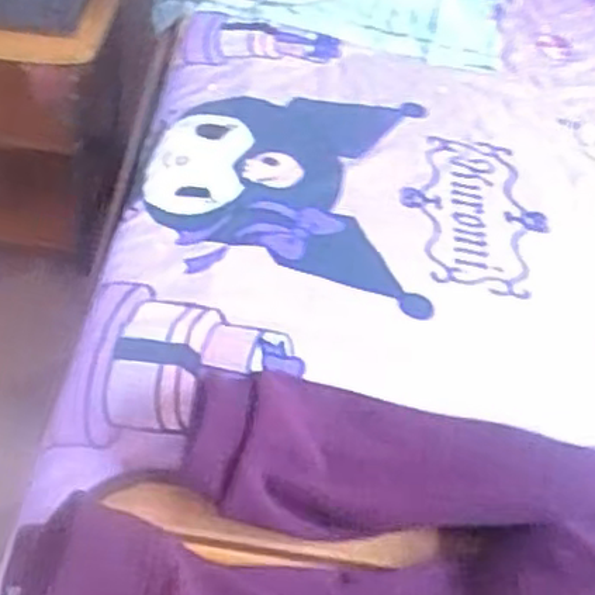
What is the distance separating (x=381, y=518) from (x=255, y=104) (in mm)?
552

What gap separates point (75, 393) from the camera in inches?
29.60

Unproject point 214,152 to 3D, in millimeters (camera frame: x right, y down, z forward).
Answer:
(-95, -167, 977)

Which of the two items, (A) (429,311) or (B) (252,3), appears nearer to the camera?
(A) (429,311)

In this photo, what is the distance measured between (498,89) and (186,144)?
42.7 centimetres

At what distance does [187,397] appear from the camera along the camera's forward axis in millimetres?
743

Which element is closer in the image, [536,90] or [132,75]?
[536,90]

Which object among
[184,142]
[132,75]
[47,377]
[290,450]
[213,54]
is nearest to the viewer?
[290,450]

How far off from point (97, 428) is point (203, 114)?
0.45 metres

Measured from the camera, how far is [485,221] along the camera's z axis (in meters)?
0.96

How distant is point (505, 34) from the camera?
123.2cm

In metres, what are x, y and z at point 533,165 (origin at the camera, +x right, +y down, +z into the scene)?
(0.275, -0.156, 1.025)

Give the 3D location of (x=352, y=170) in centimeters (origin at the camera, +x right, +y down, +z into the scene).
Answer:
(6.2, -14.5, 98.1)

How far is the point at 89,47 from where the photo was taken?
125.9 centimetres

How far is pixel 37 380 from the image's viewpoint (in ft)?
5.11

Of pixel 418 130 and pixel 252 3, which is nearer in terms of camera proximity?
pixel 418 130

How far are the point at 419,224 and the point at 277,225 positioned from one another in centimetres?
15.7

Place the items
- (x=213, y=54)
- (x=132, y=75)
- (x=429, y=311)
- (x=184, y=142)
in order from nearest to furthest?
(x=429, y=311)
(x=184, y=142)
(x=213, y=54)
(x=132, y=75)

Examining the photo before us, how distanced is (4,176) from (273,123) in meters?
0.72

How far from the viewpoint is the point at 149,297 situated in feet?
2.71

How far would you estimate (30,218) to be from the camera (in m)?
1.57

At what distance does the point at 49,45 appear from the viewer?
1.23 meters

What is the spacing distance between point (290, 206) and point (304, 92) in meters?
0.21
